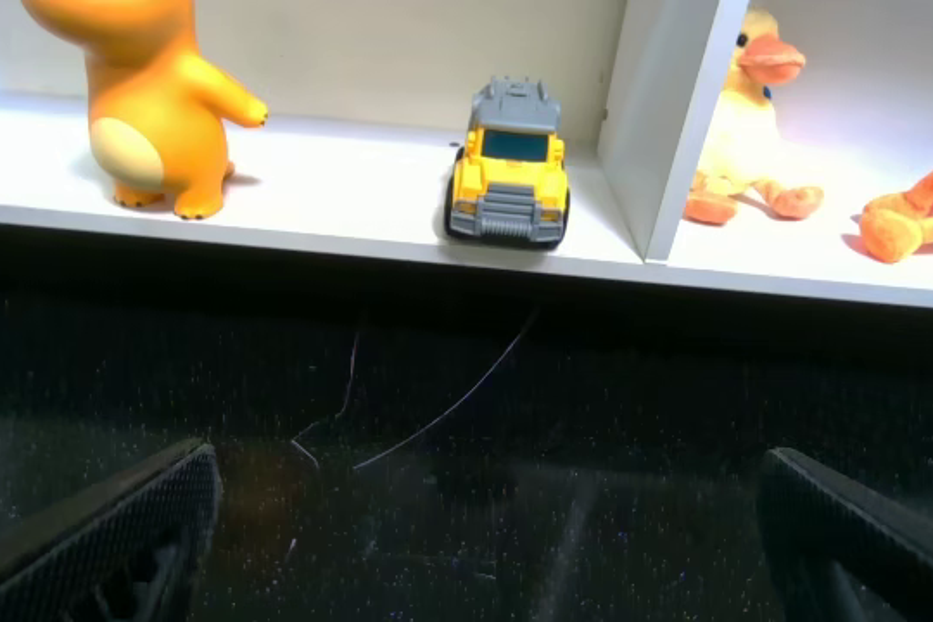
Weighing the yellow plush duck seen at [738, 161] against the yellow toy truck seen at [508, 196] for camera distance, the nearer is the yellow toy truck.
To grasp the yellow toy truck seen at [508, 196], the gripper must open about 2.2in.
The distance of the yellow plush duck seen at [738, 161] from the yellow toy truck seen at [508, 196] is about 6.3in.
